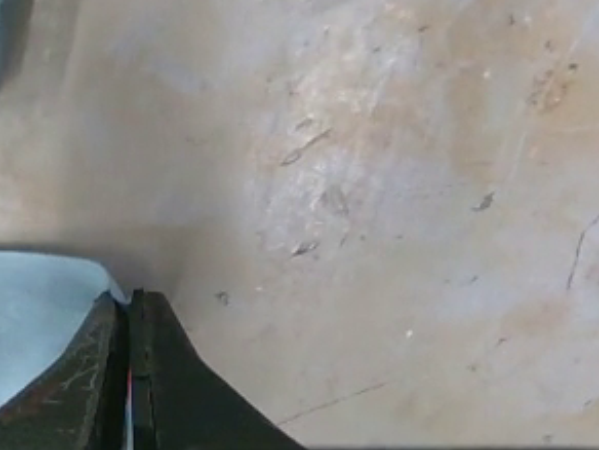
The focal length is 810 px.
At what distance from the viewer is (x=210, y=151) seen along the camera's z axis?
0.141 m

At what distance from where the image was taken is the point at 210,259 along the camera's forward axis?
148 millimetres

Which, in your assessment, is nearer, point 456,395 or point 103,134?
point 103,134

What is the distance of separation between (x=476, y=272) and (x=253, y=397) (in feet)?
0.159

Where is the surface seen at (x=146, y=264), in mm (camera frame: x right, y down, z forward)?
(-28, 7, 146)

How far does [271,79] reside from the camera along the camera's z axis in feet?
0.454

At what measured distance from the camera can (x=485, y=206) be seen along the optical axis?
0.503ft

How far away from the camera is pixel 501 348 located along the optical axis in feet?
0.540

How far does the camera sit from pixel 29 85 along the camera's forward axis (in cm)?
13.1

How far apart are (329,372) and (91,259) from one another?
0.168ft

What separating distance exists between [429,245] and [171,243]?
47 mm

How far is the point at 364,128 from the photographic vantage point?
14.4 cm

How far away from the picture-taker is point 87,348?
0.355 feet

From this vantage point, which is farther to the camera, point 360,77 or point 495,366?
point 495,366

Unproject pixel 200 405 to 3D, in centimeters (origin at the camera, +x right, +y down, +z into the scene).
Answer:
(-1.1, 2.0, 9.1)

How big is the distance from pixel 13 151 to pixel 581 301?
110 millimetres

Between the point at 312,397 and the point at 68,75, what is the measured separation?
0.078 meters

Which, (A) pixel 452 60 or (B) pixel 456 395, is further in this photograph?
(B) pixel 456 395

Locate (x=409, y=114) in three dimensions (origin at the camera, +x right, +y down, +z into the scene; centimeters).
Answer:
(1.8, -1.9, 14.5)

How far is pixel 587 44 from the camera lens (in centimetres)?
14.6

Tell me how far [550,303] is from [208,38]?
8.2 centimetres
